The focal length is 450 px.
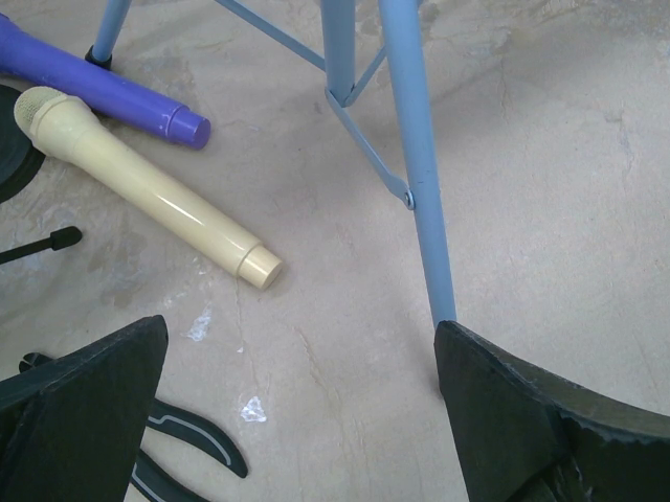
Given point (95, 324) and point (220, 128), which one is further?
point (220, 128)

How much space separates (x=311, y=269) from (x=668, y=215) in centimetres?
26.1

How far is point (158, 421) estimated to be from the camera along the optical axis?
0.293 meters

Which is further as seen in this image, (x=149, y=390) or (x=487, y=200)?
(x=487, y=200)

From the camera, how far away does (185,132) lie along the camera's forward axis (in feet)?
1.104

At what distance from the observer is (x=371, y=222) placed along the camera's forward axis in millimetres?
336

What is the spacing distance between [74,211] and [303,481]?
0.864 ft

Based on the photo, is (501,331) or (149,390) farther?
(501,331)

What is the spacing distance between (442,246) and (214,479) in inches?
8.43

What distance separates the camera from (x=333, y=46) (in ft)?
0.868

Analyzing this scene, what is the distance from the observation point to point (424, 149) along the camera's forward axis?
0.188m

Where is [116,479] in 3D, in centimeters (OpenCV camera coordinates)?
(-5.4, 5.7, 11.0)

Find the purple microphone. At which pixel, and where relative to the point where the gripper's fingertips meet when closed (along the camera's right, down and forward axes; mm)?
(71,73), offset (-193, -163, 195)

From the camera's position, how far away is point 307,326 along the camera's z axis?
0.317 metres

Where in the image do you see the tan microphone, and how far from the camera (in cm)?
(143, 194), 31.4 cm

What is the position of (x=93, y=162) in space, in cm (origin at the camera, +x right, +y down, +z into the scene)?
(-17.5, -6.4, 32.1)

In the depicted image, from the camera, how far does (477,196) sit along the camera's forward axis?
0.339 m

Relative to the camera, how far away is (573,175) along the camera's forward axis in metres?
0.341

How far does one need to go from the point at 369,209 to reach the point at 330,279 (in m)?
0.060
